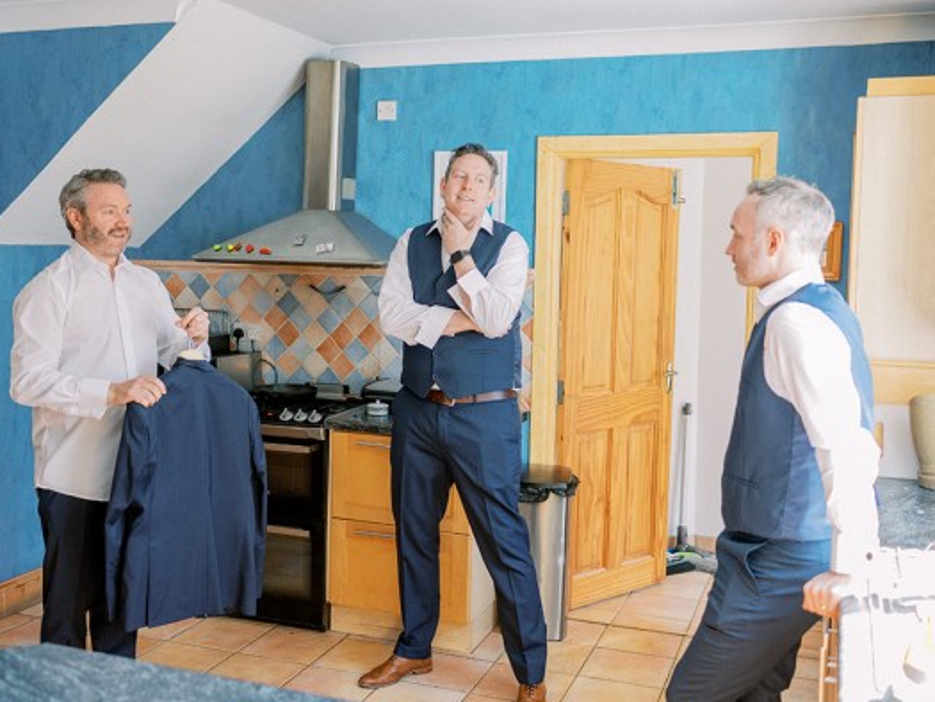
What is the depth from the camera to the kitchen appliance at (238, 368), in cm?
497.5
